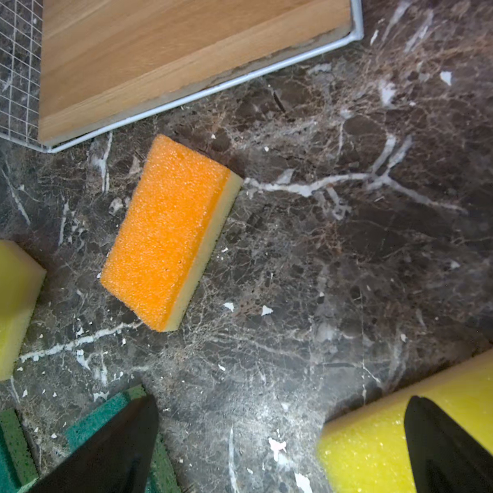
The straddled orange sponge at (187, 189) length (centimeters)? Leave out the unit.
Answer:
11.5
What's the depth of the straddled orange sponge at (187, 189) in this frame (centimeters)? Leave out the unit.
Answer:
18.9
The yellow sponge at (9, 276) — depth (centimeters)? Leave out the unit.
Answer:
26.1
